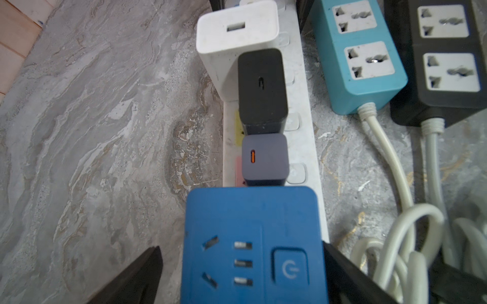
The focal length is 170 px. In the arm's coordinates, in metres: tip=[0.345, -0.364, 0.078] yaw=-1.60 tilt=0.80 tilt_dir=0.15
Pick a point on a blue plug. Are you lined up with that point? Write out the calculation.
Blue plug: at (253, 244)
Where the gripper would land if it went straight down: (239, 251)
Offset right in the picture ≈ 0.011 m
Offset up in the picture ≈ 0.007 m
Picture right, in the arm's axes = (cos(yaw), sin(yaw)) = (cos(-1.60), sin(-1.60)) = (-0.029, -1.000)
Picture up, in the arm's axes = (-sin(yaw), cos(yaw)) = (1.000, -0.029)
Move = offset right × picture right + offset up × picture up = 0.011 × (-0.029, -1.000) + 0.007 × (1.000, -0.029) = (0.007, -0.011) m
Target = tip + move = (0.345, -0.364) + (0.007, -0.011) = (0.352, -0.375) m
Distance to move = √(0.007² + (-0.011)²) = 0.013 m
Lined up (within 0.02 m)? 0.013 < 0.02, so yes
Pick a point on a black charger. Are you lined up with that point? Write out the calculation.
Black charger: at (260, 87)
Where the gripper would land if it went straight down: (239, 251)
Offset right in the picture ≈ 0.016 m
Offset up in the picture ≈ 0.089 m
Picture right, in the arm's axes = (cos(yaw), sin(yaw)) = (cos(-1.60), sin(-1.60)) = (-0.029, -1.000)
Picture up, in the arm's axes = (-sin(yaw), cos(yaw)) = (1.000, -0.029)
Move = offset right × picture right + offset up × picture up = 0.016 × (-0.029, -1.000) + 0.089 × (1.000, -0.029) = (0.089, -0.019) m
Target = tip + move = (0.345, -0.364) + (0.089, -0.019) = (0.434, -0.383) m
Distance to move = √(0.089² + (-0.019)²) = 0.091 m
Lined up (within 0.02 m)? 0.091 ≥ 0.02, so no
